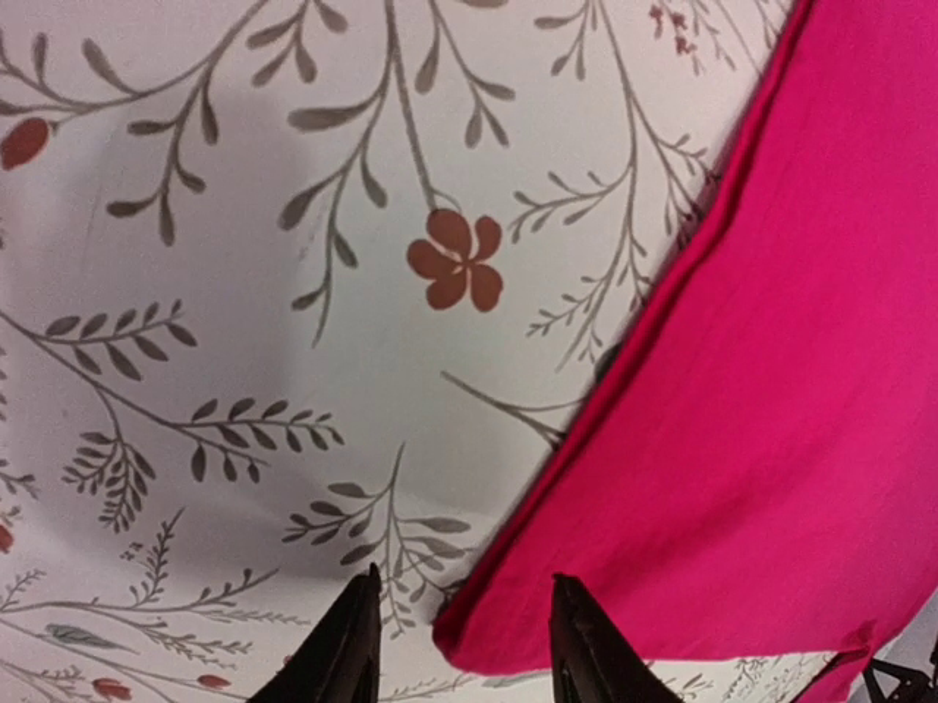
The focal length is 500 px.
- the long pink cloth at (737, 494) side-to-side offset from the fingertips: 3.2 inches to the right
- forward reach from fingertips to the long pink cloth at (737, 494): 1.4 inches
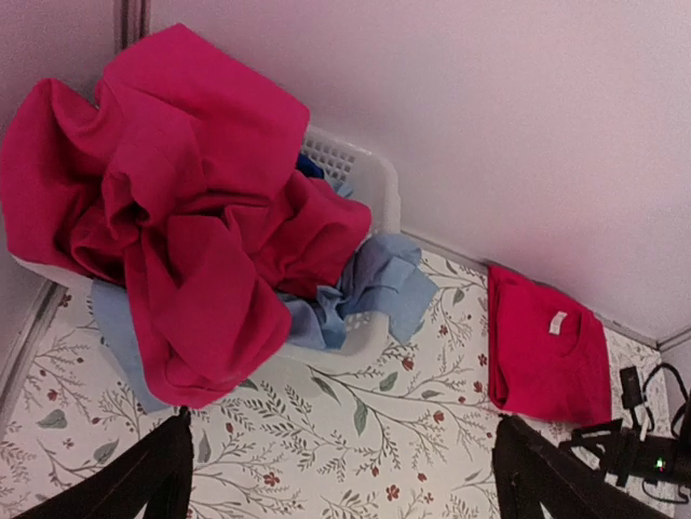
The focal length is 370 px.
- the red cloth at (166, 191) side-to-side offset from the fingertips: 4.4 inches to the left
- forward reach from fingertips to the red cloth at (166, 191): 5.7 inches
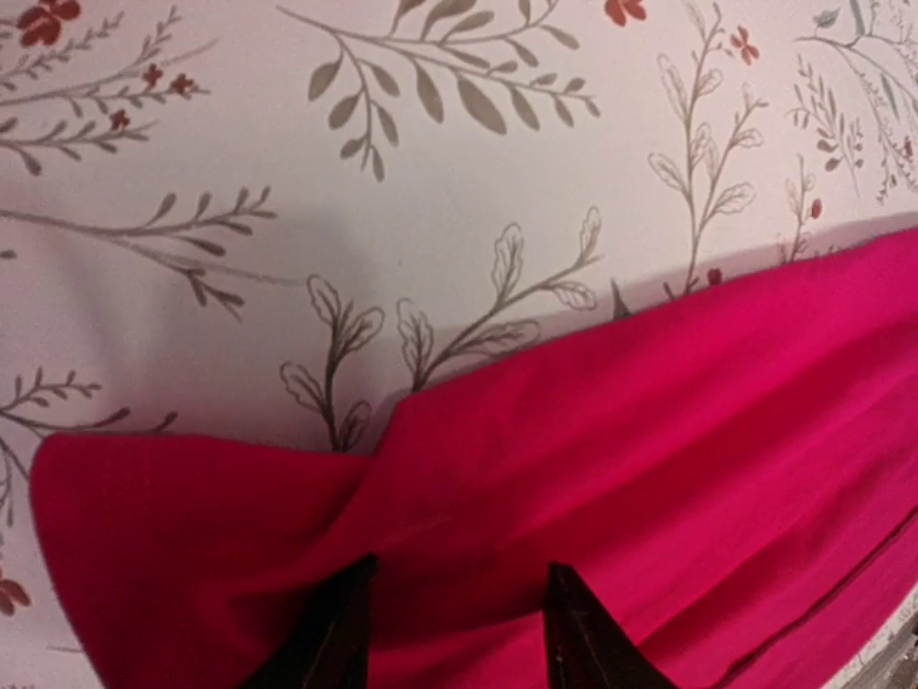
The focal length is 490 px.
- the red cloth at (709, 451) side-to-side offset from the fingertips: 2.5 inches to the right
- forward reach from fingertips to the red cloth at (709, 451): 1.0 inches
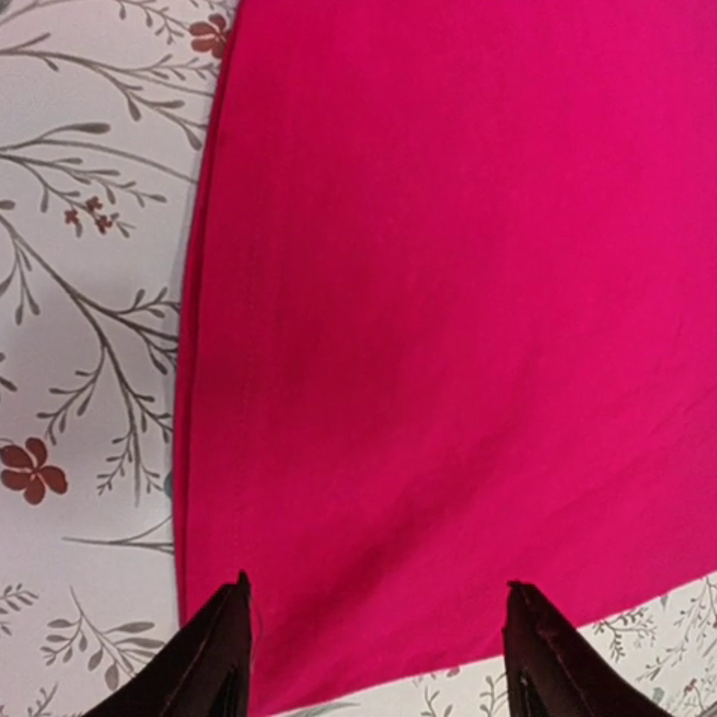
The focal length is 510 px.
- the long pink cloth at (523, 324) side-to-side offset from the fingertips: 1.9 inches to the right
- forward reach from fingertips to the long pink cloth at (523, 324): 3.6 inches
